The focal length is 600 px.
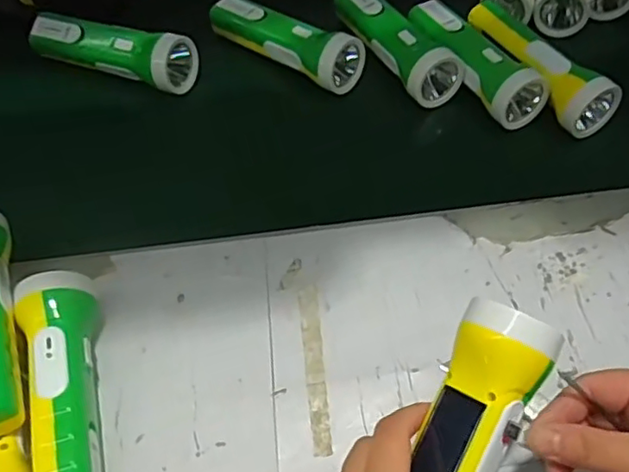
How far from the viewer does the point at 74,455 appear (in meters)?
0.362

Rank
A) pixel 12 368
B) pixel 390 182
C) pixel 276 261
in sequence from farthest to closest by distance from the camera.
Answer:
pixel 390 182, pixel 276 261, pixel 12 368

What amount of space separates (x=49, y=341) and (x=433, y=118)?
1.217ft

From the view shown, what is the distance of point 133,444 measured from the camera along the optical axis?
15.75 inches

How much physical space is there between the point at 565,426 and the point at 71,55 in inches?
21.54

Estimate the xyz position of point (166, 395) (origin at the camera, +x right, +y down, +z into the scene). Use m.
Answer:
(-0.100, 0.110, 0.417)

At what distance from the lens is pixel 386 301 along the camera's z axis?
44.2 cm

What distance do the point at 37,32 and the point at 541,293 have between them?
52.5 centimetres

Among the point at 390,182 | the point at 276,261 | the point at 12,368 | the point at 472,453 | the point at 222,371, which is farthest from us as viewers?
the point at 390,182

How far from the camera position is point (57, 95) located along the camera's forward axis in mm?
706

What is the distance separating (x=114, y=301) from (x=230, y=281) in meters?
0.087

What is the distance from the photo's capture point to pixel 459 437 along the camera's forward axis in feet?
1.016

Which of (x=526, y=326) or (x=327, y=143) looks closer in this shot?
(x=526, y=326)

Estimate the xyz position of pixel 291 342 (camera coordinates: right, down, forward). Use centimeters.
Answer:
(-1.6, 7.7, 43.1)

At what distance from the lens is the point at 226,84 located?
0.638 metres

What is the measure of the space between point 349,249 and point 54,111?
42.1 centimetres

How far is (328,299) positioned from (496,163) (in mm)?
217

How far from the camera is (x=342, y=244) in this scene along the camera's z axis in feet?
1.553

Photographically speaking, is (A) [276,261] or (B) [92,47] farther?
(B) [92,47]

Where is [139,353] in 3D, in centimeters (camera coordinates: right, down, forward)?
(-12.4, 8.5, 43.9)

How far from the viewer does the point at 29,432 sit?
373 millimetres

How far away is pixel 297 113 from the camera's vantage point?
60.0cm

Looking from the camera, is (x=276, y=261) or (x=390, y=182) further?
(x=390, y=182)
